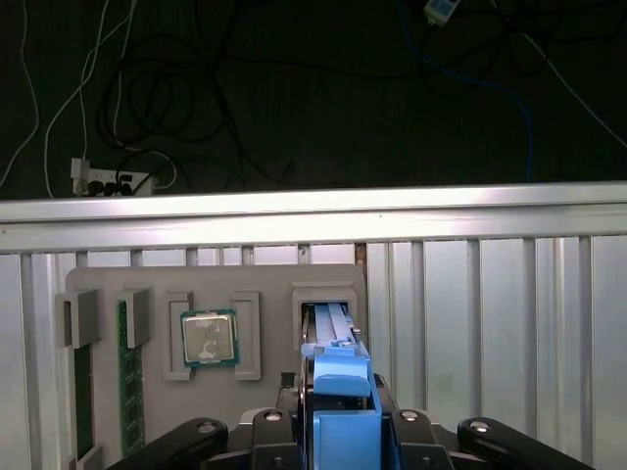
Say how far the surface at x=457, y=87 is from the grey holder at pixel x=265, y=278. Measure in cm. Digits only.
104.6
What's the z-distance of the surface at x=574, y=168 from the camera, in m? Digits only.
1.110
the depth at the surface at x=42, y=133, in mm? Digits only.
1114
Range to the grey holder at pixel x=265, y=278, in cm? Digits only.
26.6
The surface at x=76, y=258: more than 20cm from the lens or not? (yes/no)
Yes.
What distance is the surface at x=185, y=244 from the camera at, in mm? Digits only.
274
